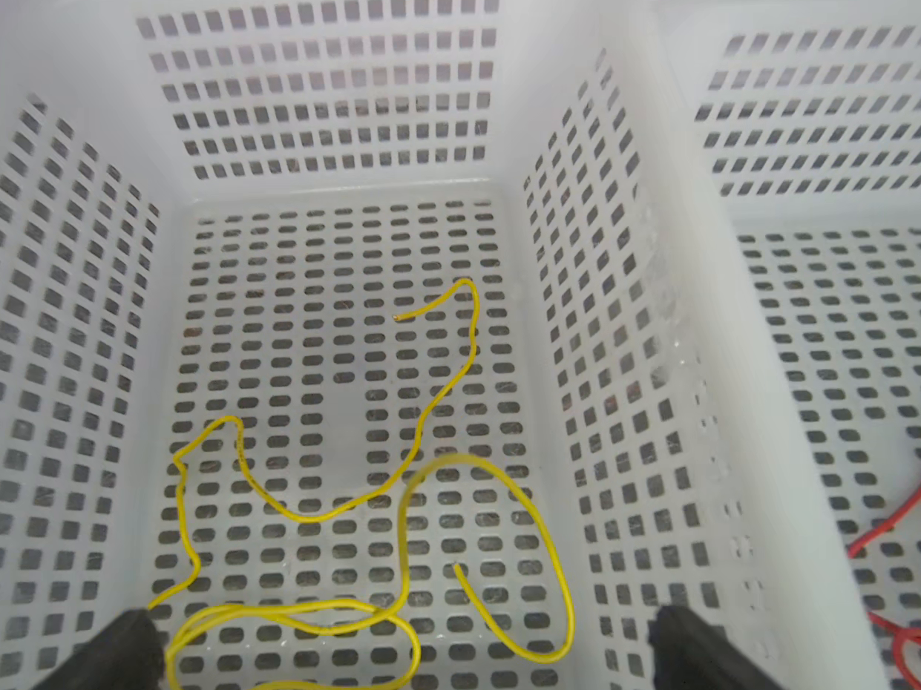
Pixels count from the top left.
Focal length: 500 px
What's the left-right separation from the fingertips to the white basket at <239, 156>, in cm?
Left: 8.1 centimeters
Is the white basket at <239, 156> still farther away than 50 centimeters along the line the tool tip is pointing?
No
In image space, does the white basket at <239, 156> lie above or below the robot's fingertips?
Above
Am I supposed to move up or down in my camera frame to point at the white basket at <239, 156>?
Up
